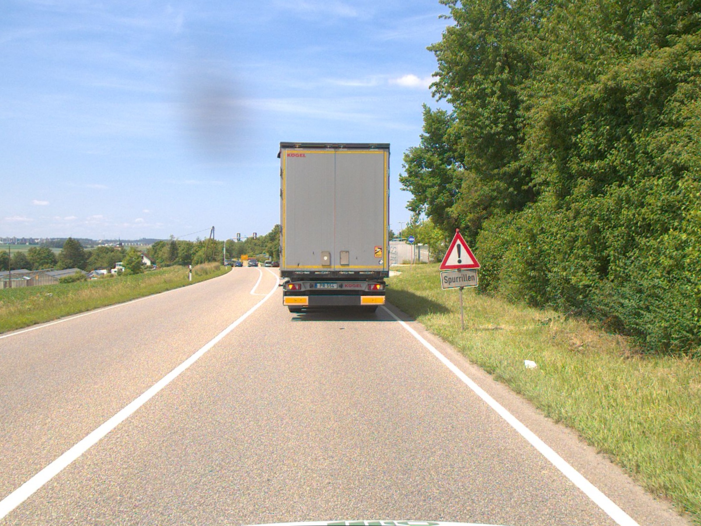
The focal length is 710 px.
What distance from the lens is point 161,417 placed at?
6.56m

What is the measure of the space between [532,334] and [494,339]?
4.89 ft

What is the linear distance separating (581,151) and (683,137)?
14.2 ft

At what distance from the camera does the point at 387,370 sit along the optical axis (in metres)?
9.36

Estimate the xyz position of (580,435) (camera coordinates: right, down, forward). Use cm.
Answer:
(197, 140, 607)

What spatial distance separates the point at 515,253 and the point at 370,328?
7.57 meters

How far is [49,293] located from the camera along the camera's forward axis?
81.0 ft

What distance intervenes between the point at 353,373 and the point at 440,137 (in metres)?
37.3

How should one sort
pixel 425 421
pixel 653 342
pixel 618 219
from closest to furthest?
pixel 425 421 → pixel 653 342 → pixel 618 219

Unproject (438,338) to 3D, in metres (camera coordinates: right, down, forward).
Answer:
(1.63, 1.32, 13.11)

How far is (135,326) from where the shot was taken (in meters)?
15.8

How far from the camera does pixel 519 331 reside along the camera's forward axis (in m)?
13.7

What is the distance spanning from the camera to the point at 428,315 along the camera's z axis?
54.0 ft

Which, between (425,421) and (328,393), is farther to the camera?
(328,393)

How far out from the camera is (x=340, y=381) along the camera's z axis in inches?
335

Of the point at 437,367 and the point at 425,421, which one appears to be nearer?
the point at 425,421

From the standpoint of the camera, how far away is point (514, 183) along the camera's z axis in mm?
24675

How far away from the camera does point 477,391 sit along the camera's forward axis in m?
8.06

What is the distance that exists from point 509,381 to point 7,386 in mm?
6064

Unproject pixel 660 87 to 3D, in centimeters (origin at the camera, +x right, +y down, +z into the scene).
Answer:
(507, -274, 1159)

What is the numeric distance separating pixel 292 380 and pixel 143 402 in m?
1.96

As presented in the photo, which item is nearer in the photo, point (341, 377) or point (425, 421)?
point (425, 421)

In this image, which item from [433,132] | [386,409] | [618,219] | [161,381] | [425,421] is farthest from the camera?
[433,132]
